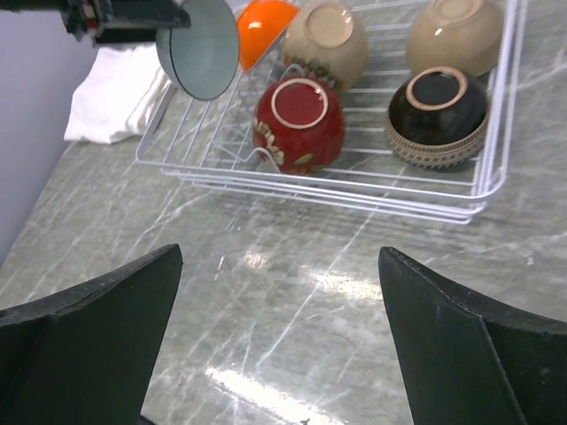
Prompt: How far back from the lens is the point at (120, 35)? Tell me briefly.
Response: The depth of the point at (120, 35) is 36.6 cm.

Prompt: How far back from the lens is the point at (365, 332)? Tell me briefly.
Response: The depth of the point at (365, 332) is 35.7 cm.

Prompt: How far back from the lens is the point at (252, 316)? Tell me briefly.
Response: The depth of the point at (252, 316) is 41.5 cm.

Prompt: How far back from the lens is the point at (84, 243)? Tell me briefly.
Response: The depth of the point at (84, 243) is 59.5 cm.

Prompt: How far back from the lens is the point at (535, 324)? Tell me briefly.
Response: The depth of the point at (535, 324) is 6.8 cm.

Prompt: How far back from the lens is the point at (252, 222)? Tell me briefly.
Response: The depth of the point at (252, 222) is 46.8 cm.

